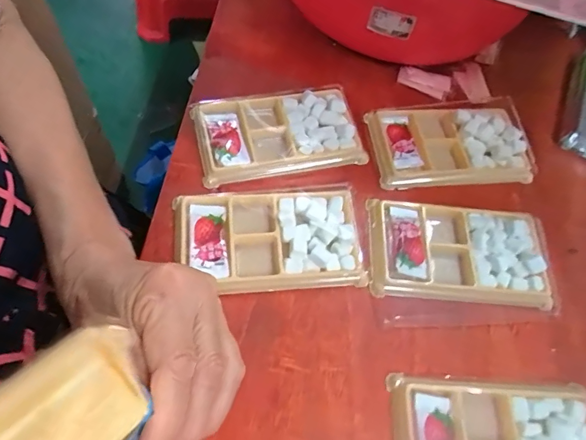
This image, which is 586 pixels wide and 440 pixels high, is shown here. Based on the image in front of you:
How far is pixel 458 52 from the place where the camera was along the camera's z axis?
0.364 meters

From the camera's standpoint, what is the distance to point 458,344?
287 mm

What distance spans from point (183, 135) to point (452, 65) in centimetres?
26.4

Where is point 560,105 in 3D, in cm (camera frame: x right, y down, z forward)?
(25.1, -10.8, 38.4)

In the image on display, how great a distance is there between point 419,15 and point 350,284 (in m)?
0.211

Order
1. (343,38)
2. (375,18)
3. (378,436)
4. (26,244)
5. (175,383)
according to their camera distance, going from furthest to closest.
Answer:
(343,38) > (375,18) > (378,436) > (26,244) > (175,383)

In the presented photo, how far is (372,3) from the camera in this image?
30.2 cm

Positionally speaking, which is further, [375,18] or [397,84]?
[397,84]

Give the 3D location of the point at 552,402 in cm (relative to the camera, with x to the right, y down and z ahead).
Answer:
(16.8, 11.8, 26.4)

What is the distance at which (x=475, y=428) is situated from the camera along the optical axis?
261 millimetres

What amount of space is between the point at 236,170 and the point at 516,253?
8.78 inches

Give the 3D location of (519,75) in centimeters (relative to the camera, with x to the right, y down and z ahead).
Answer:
(21.8, -13.9, 39.4)

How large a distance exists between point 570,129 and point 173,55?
1208 millimetres

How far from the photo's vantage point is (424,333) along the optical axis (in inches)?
11.32

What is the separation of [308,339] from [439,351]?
0.092m

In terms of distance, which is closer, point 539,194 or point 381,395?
point 381,395

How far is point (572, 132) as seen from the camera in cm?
36.4

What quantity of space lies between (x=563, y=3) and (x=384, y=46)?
0.467 ft

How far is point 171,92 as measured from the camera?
4.283ft

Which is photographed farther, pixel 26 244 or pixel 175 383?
pixel 26 244

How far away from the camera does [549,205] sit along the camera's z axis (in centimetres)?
34.9

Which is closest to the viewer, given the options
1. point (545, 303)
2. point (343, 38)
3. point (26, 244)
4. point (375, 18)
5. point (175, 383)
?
point (175, 383)

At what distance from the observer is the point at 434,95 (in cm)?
38.2
